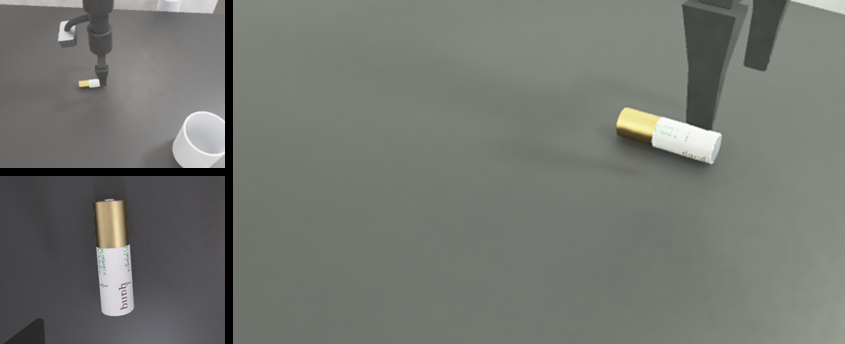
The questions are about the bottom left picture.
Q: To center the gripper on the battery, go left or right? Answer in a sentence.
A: For the battery, it's left.
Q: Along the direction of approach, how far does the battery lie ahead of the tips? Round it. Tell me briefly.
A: Approximately 1 inch.
